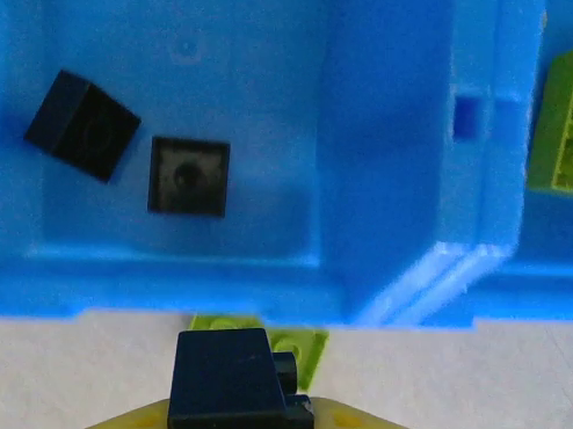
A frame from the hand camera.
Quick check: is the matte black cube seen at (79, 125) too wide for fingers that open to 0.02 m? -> yes
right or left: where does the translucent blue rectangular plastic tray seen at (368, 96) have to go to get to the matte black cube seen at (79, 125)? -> left
